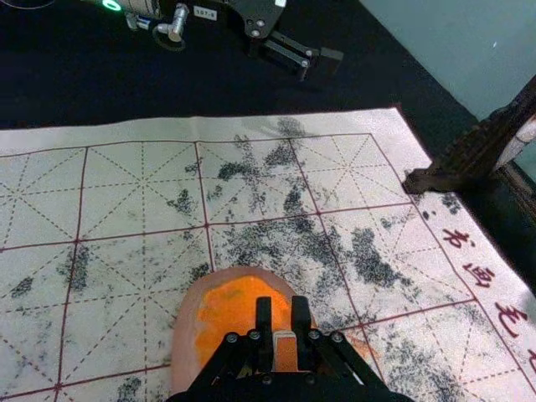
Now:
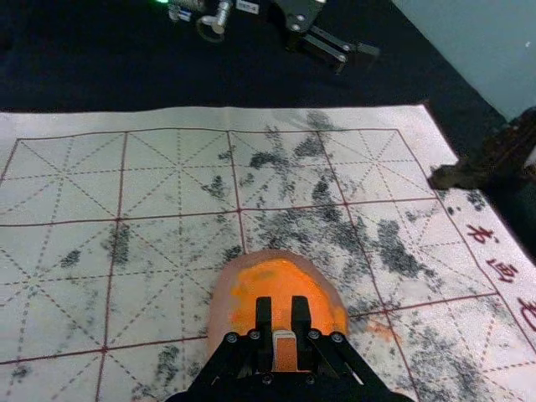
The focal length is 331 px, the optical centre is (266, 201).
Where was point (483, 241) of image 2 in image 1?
[459, 245]
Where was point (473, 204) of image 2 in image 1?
[448, 208]
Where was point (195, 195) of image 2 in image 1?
[160, 211]
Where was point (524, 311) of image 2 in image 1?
[502, 316]
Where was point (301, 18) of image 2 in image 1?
[260, 23]
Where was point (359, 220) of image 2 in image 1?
[333, 230]
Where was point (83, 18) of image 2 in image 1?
[42, 28]
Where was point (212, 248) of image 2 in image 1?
[178, 267]
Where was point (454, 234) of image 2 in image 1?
[430, 239]
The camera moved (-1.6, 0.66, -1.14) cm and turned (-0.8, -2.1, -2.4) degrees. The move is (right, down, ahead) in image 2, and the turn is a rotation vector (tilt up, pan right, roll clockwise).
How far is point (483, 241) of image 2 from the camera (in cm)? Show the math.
Match in image 1: (459, 245)
Lens distortion: small
Without the rotation = (459, 245) rotated by (0.8, 2.1, 2.4) degrees = (473, 250)
Shift in x = 473 − 483 = -10 px
Pixels from centre = 473 − 266 = 207 px
Depth = (focal length × move right − pixels from centre × move ahead) ÷ shift = (331 × (-1.6) − 207 × (-1.14)) ÷ (-10) = (-529.6 − (-235.98)) ÷ (-10) = -293.62 ÷ (-10) = 29.4 cm
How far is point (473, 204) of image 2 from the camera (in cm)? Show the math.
Match in image 1: (448, 208)
Lens distortion: small
Without the rotation = (448, 208) rotated by (0.8, 2.1, 2.4) degrees = (464, 212)
Shift in x = 464 − 473 = -9 px, too small to triangulate
Estimated depth ≈ 31.9 cm
